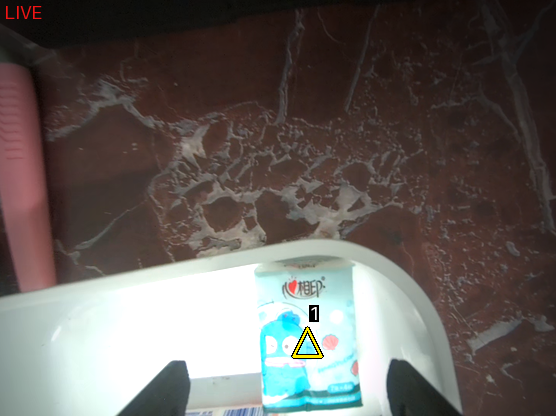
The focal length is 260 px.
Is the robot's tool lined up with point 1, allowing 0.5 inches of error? no
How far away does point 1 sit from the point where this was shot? 5.3 inches
